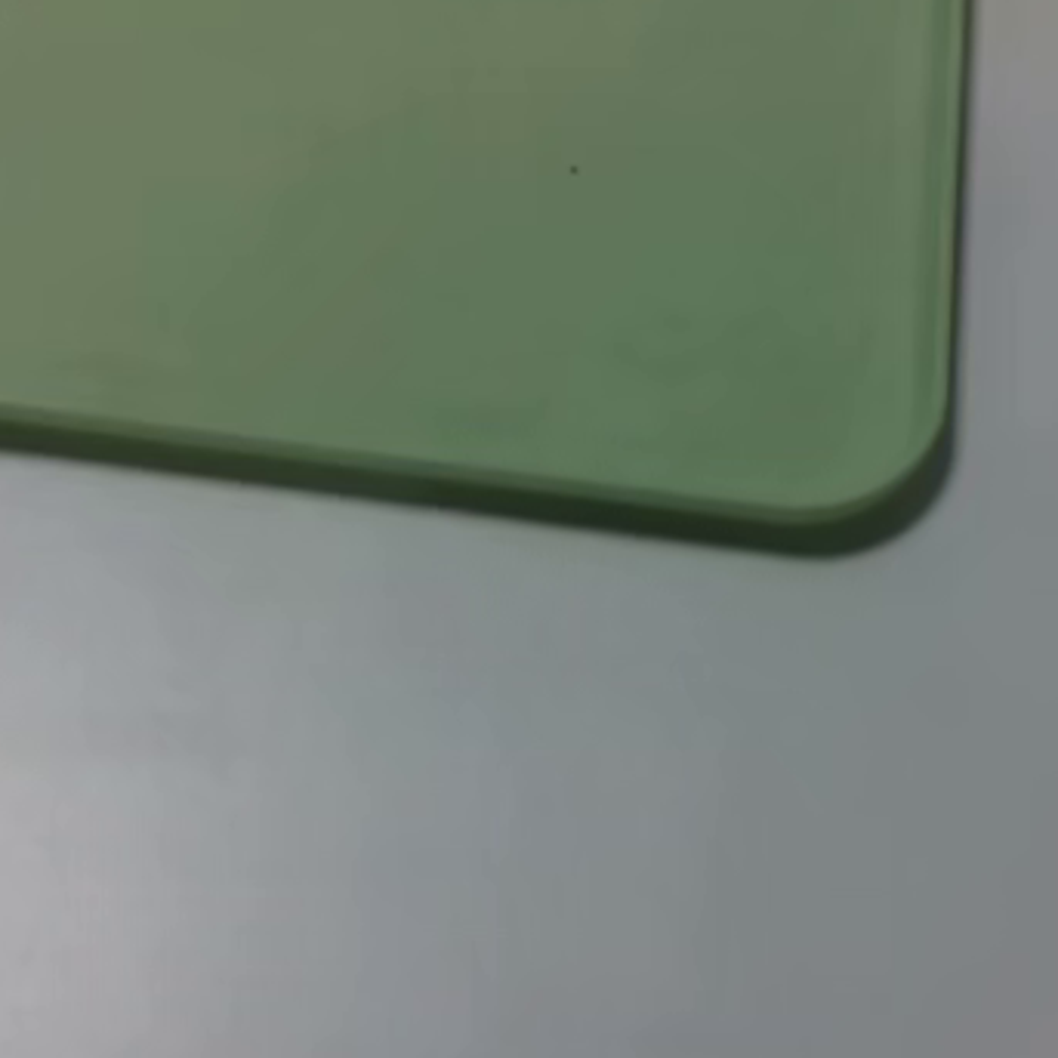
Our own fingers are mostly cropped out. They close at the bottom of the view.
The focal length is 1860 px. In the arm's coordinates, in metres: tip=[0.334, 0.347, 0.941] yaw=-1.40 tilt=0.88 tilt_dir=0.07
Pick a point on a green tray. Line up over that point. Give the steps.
Green tray: at (488, 168)
Spot straight below the gripper: below the image
Error right in the image ≈ -0.014 m
Error up in the image ≈ 0.227 m
Image right, in the arm's axes = (cos(yaw), sin(yaw)) = (cos(-1.40), sin(-1.40)) = (0.170, -0.985)
Image up, in the arm's axes = (-sin(yaw), cos(yaw)) = (0.985, 0.170)
Move = error right × image right + error up × image up = -0.014 × (0.170, -0.985) + 0.227 × (0.985, 0.170) = (0.221, 0.052) m
Target = tip + move = (0.334, 0.347) + (0.221, 0.052) = (0.555, 0.399) m
Distance to move = √(0.221² + 0.052²) = 0.227 m
Lined up already (within 0.02 m)? 0.227 ≥ 0.02, so no
